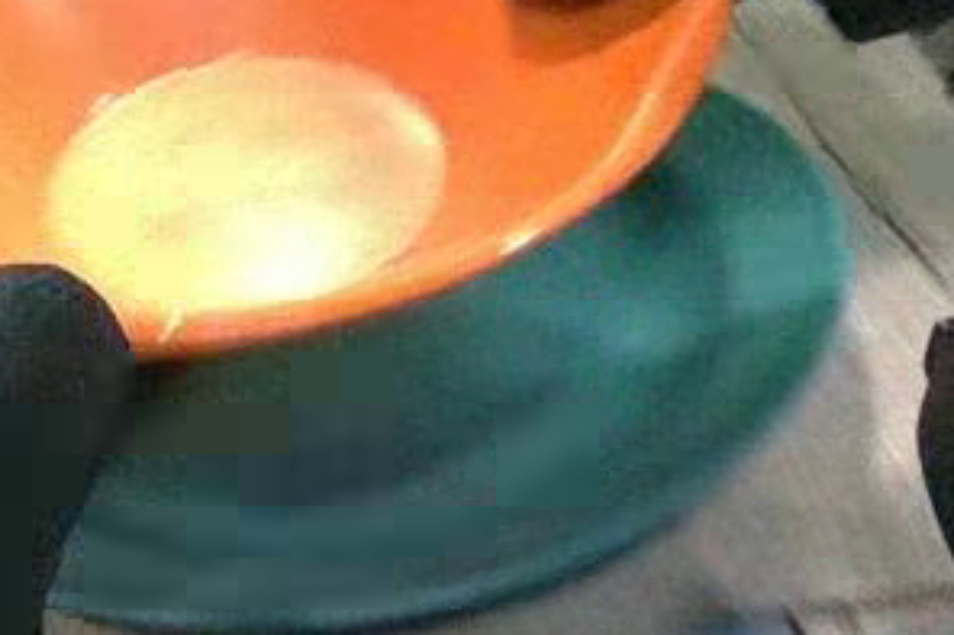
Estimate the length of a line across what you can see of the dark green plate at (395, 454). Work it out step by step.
True size ~ 19.1 cm
Edge pixels: (74, 612), (839, 238)
Apparent size = sqrt((839 - 74)**2 + (612 - 238)**2) = 852 px
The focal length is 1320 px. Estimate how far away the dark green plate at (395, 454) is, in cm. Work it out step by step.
Distance from the camera = focal length * true size / apparent size = 1320 * 19.1 / 852 = 29.6 cm
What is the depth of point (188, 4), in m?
0.32
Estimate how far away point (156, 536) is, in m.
0.28
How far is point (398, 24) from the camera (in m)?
0.31
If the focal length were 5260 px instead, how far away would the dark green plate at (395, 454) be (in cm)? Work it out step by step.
Distance from the camera = focal length * true size / apparent size = 5260 * 19.1 / 852 = 117.9 cm
